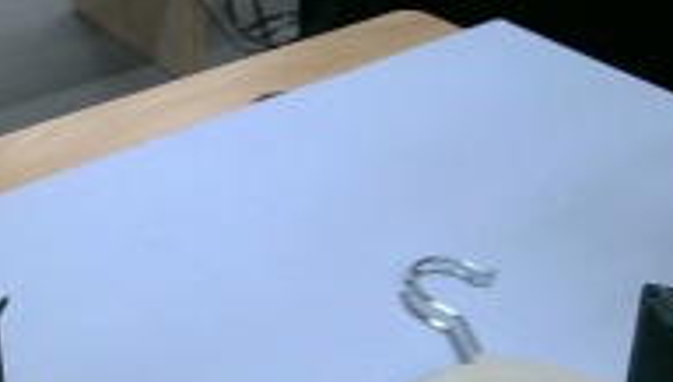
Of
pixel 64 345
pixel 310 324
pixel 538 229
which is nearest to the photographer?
pixel 64 345

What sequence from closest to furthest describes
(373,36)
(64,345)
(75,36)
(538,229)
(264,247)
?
(64,345) → (264,247) → (538,229) → (373,36) → (75,36)

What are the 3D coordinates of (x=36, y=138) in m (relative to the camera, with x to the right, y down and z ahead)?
(-0.217, -0.039, 0.536)

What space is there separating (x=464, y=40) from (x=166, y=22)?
1337mm

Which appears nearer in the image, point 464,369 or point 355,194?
point 464,369

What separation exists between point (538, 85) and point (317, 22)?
1091mm

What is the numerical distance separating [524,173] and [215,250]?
22.3 cm

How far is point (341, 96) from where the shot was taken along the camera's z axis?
595mm

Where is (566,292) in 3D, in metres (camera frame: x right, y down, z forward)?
(0.124, 0.057, 0.434)

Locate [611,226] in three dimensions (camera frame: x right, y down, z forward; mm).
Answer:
(166, 23, 492)

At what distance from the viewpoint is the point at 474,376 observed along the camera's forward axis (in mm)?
367

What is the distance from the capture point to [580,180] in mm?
531

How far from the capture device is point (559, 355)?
391 mm

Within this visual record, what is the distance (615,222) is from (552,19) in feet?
2.511

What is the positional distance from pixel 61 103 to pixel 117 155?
1.360m

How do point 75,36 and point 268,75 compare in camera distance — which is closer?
point 268,75

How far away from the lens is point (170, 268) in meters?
0.408

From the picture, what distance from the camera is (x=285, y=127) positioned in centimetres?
54.7

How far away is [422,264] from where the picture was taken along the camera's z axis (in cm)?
43.5

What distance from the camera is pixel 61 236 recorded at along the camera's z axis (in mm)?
419

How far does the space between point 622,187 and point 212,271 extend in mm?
284

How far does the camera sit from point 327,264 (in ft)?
1.401

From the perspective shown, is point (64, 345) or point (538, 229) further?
point (538, 229)
